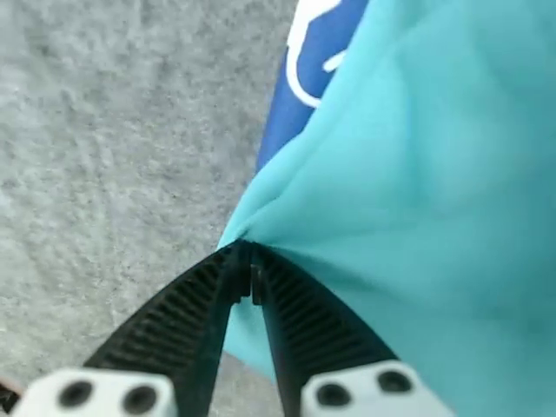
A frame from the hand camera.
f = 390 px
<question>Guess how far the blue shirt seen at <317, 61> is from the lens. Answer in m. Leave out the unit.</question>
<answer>0.093</answer>
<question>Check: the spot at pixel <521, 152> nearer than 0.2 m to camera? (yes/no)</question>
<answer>Yes.</answer>
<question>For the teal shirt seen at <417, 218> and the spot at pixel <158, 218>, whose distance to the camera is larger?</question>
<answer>spot at pixel <158, 218></answer>
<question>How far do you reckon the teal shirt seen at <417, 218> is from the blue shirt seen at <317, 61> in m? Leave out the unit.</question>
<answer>0.052</answer>
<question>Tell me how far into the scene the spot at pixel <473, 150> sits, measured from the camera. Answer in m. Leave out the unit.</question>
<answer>0.102</answer>
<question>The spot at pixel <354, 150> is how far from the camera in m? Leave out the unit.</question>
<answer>0.104</answer>
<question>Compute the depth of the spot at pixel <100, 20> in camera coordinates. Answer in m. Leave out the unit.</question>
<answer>0.107</answer>
